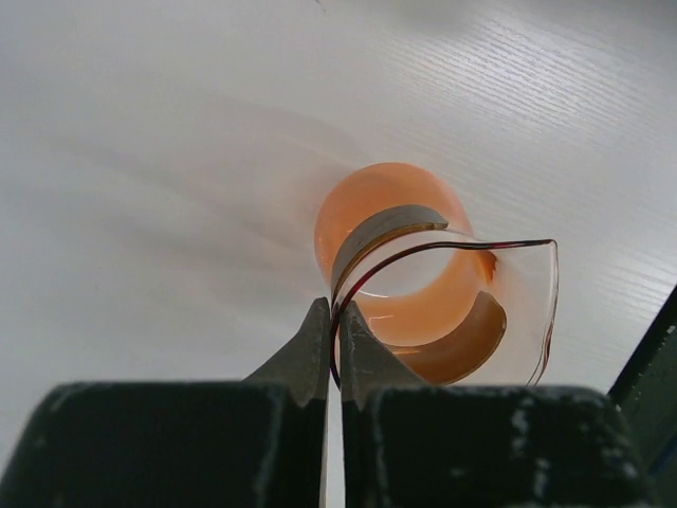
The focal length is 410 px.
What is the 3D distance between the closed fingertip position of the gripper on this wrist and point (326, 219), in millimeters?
149

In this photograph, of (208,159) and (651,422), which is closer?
(208,159)

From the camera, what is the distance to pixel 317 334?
107mm

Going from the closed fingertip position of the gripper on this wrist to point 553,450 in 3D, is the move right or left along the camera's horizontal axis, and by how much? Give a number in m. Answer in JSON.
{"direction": "right", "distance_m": 0.018}

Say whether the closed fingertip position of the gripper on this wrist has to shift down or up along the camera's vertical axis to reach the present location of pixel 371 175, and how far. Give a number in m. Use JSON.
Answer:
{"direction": "up", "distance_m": 0.074}

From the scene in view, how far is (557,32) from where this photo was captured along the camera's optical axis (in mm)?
259

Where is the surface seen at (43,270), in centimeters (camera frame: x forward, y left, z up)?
(30.9, 22.5, -1.0)

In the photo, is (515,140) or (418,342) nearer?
(418,342)

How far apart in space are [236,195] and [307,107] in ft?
0.255

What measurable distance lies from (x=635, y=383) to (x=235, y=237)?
0.332m

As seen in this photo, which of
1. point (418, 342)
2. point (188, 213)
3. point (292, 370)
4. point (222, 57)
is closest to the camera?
point (292, 370)

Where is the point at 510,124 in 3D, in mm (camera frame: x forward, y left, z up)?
(275, -113, 89)

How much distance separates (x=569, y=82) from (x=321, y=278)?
0.213m

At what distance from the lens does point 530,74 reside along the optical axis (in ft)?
0.873

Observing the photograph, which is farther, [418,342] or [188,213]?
[188,213]

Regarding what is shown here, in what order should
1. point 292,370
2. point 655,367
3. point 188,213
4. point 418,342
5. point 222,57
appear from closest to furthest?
point 292,370 → point 418,342 → point 222,57 → point 188,213 → point 655,367

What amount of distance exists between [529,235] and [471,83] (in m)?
0.114

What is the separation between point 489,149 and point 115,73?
25.4 cm

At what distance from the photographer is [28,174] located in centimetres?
28.9

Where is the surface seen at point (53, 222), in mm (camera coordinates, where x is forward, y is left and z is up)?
(298, 210, 25)

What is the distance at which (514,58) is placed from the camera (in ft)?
0.865

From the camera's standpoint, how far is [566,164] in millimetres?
282

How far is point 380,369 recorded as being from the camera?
0.274 ft

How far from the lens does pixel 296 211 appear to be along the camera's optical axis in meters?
0.293

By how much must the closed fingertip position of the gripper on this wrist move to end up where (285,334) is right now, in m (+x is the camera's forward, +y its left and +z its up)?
(0.171, 0.042, -0.042)

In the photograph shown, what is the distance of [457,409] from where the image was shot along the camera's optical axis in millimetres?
33

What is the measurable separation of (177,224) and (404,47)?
197 mm
